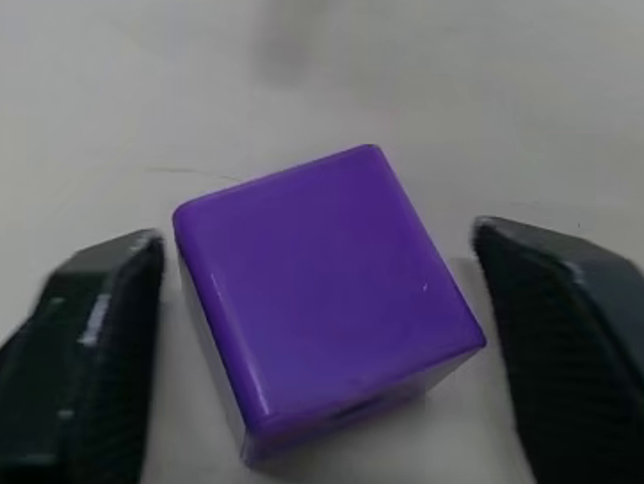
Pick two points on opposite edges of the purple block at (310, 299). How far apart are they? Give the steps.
Physical size: about 3.1 cm
Edge pixels: (206, 337), (439, 254)
Size in the image = sqrt((439 - 206)^2 + (337 - 254)^2) = 247 px
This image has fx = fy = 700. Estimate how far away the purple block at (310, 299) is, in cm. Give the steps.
Depth = focal length * physical size / size in the image = 700 * 3.1 / 247 = 8.8 cm
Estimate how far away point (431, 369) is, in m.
0.081
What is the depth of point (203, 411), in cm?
9.7
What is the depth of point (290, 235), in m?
0.090
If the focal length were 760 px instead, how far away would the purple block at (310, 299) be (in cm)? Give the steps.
Depth = focal length * physical size / size in the image = 760 * 3.1 / 247 = 9.5 cm
